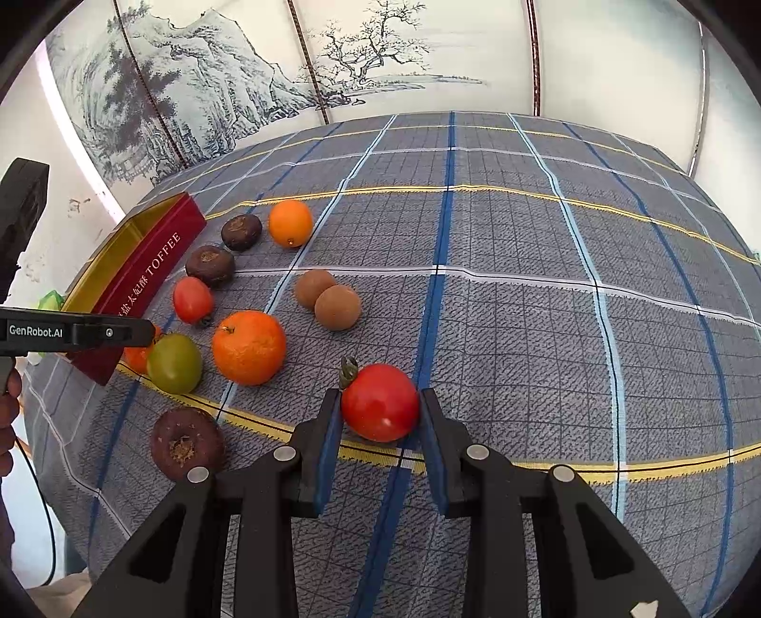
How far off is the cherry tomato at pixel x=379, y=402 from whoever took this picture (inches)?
Around 4.1 inches

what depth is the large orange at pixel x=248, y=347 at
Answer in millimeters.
Around 131 millimeters

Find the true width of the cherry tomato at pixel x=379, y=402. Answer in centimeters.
Around 2.9 centimeters

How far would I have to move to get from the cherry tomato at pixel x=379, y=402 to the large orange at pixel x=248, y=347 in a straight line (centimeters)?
Around 7.1 centimeters

